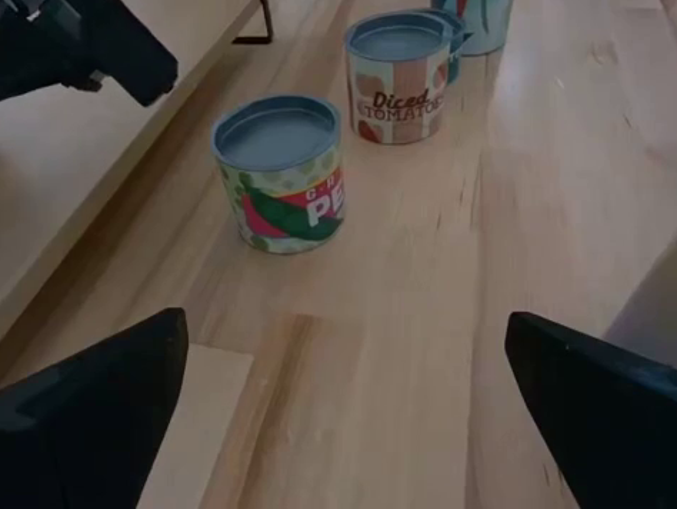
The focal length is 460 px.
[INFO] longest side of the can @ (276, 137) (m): 0.084
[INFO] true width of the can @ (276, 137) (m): 0.058
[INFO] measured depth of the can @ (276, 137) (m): 0.234
